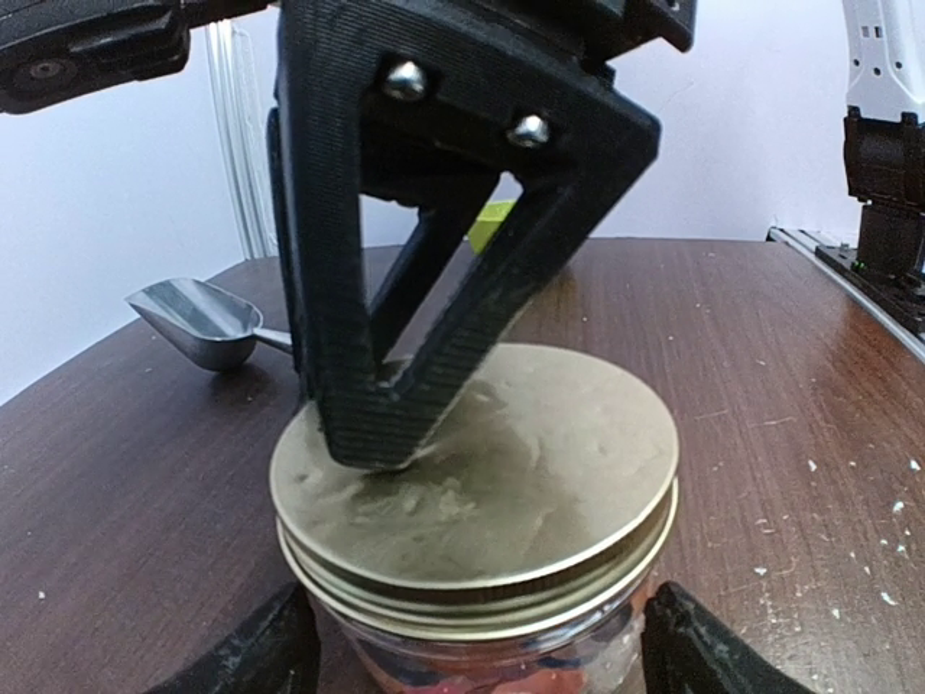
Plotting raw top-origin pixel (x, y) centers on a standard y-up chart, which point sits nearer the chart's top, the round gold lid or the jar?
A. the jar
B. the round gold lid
A
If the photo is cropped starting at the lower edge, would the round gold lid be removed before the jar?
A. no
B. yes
A
